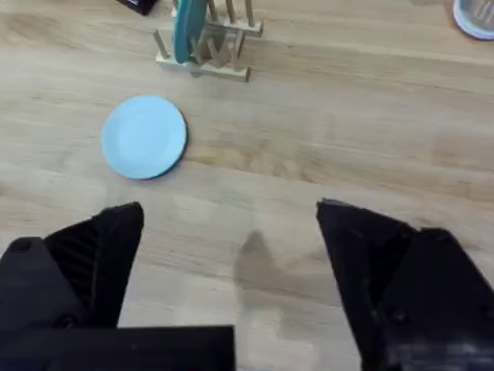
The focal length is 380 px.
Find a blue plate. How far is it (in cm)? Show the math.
Location: (145, 124)
Opposite edges: (101, 137), (186, 137)
Size in pixels = 186 - 101 = 85 px
Real size ≈ 11.6 cm
Depth = focal length · real size / size in pixels = 380 · 11.6 / 85 = 51.9 cm
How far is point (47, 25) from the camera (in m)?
0.570
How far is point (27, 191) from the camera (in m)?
0.516
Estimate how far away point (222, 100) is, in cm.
50.4
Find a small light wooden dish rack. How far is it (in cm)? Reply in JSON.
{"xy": [217, 48], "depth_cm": 52.1}
